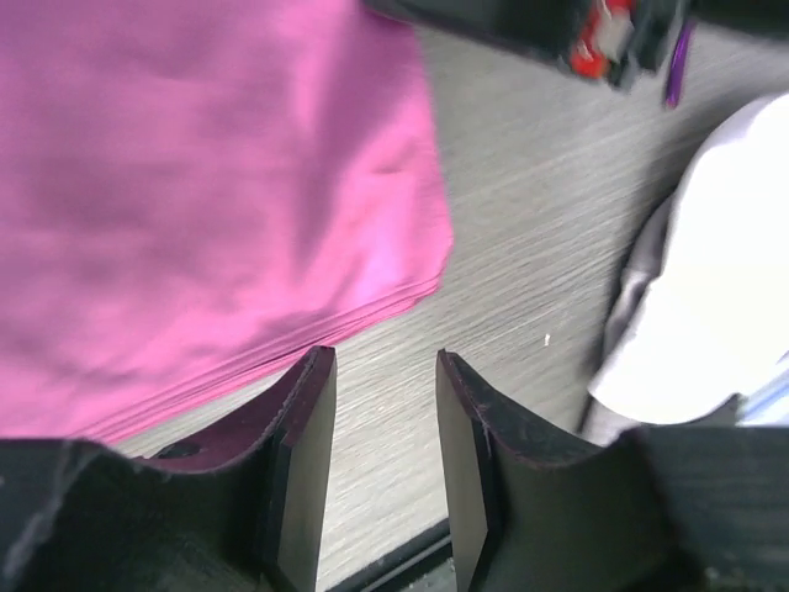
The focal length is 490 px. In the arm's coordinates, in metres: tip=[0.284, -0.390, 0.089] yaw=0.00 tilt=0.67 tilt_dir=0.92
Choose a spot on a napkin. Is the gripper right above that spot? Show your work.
Napkin: pixel (210, 185)
Spot straight below the gripper: (311, 286)
Gap right in the picture ≈ -0.037 m
Gap up in the picture ≈ 0.045 m
Picture right, in the arm's axes = (cos(yaw), sin(yaw)) = (cos(0.00), sin(0.00)) = (1.000, 0.000)
Picture up, in the arm's axes = (-sin(yaw), cos(yaw)) = (0.000, 1.000)
Move = gap right * picture right + gap up * picture up = -0.037 * (1.000, 0.000) + 0.045 * (0.000, 1.000) = (-0.037, 0.045) m
Goal = tip + move = (0.284, -0.390) + (-0.037, 0.045) = (0.247, -0.345) m
Length of the move = sqrt((-0.037)^2 + 0.045^2) = 0.058 m
Lined up (within 0.02 m)? 0.058 >= 0.02, so no
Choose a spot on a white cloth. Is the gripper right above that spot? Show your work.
White cloth: pixel (709, 284)
Spot straight below the gripper: (311, 286)
Gap right in the picture ≈ 0.236 m
Gap up in the picture ≈ -0.023 m
Picture right, in the arm's axes = (cos(yaw), sin(yaw)) = (cos(0.00), sin(0.00)) = (1.000, 0.000)
Picture up, in the arm's axes = (-sin(yaw), cos(yaw)) = (0.000, 1.000)
Move = gap right * picture right + gap up * picture up = 0.236 * (1.000, 0.000) + (-0.023) * (0.000, 1.000) = (0.236, -0.023) m
Goal = tip + move = (0.284, -0.390) + (0.236, -0.023) = (0.520, -0.413) m
Length of the move = sqrt(0.236^2 + (-0.023)^2) = 0.237 m
Lined up (within 0.02 m)? 0.237 >= 0.02, so no
